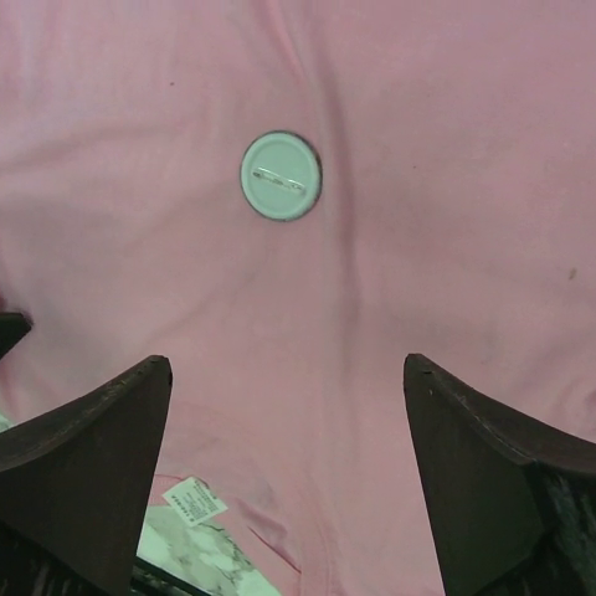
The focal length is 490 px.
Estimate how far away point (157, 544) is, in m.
0.357
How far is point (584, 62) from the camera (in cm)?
18.7
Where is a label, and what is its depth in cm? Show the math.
Position in the image: (193, 499)
Edges: (179, 485), (209, 518)
Size in pixels = √((209 − 179)² + (518 − 485)²) = 45 px
True size ≈ 2.9 cm
Distance from the camera = focal length × true size ÷ size in pixels = 490 × 2.9 ÷ 45 = 31.6 cm
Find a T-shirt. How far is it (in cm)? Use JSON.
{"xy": [502, 226], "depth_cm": 21.3}
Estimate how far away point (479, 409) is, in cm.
9.6
